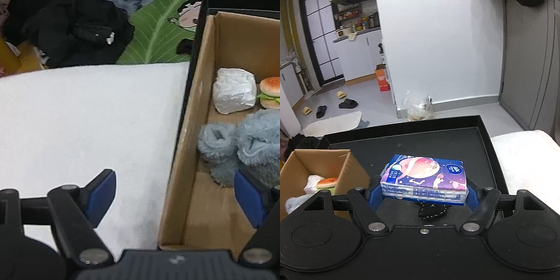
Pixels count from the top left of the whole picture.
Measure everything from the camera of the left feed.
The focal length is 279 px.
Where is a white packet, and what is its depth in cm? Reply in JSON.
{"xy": [234, 90], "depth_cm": 25.4}
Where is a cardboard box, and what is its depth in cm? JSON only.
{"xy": [199, 98], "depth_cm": 20.1}
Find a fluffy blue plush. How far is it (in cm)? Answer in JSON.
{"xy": [278, 147], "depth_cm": 18.0}
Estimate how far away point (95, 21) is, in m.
0.836
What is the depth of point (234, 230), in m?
0.217
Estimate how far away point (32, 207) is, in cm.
8.3
